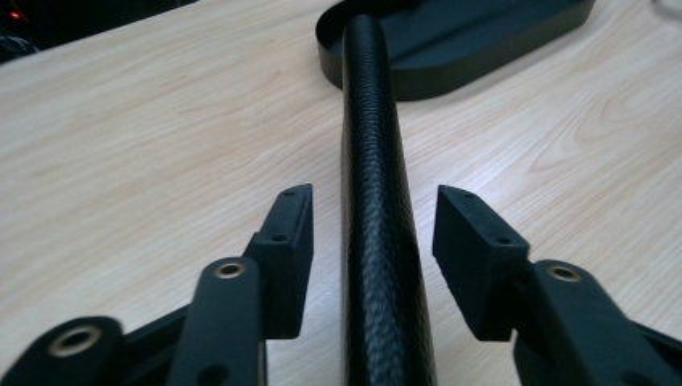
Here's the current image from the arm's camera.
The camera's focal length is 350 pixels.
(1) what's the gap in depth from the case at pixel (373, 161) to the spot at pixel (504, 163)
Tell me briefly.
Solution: Something like 4.3 inches.
